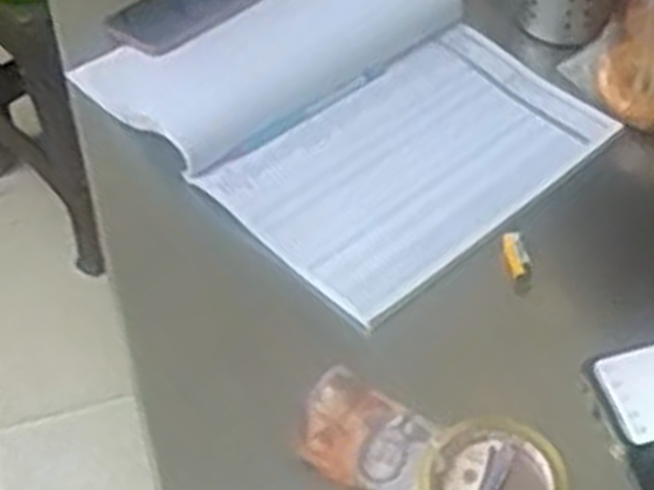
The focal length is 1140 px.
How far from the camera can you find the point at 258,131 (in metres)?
0.945

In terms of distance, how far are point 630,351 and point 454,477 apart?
164mm

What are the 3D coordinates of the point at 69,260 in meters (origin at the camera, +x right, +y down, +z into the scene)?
(-0.383, 0.023, 1.817)

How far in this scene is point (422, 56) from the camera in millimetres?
998

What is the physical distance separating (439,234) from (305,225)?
0.102 m

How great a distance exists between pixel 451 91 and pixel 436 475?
376 mm

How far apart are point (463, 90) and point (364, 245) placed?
0.647ft

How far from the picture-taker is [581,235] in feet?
3.370

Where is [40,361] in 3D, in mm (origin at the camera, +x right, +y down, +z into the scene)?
(-398, 165, 1704)

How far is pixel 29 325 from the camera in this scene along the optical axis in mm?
1739

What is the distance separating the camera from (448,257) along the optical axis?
86.4 centimetres

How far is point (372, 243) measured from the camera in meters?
0.874

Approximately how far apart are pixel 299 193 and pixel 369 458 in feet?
0.814

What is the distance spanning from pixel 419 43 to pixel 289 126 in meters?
0.146

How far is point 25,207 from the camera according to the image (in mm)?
1919

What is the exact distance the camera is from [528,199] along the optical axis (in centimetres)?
90.1

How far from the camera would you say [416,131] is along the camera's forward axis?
37.32 inches

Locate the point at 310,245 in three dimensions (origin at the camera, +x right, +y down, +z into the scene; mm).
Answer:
(-11, 0, 874)
